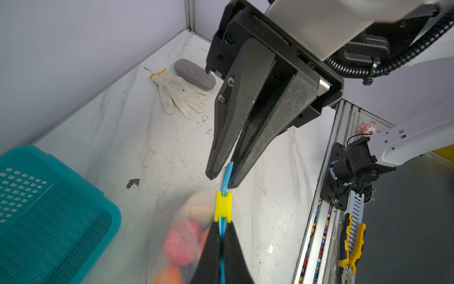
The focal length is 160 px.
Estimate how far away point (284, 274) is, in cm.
36.1
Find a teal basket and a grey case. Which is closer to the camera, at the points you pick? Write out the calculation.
Teal basket: pixel (49, 209), depth ≈ 35.6 cm
Grey case: pixel (194, 73), depth ≈ 55.0 cm
Comparison: 35.6 < 55.0
Answer: teal basket
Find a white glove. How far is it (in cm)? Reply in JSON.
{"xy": [179, 93], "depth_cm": 53.6}
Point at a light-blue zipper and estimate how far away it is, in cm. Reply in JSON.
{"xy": [222, 227], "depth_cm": 8.5}
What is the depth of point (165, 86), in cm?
53.6
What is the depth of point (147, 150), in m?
0.446
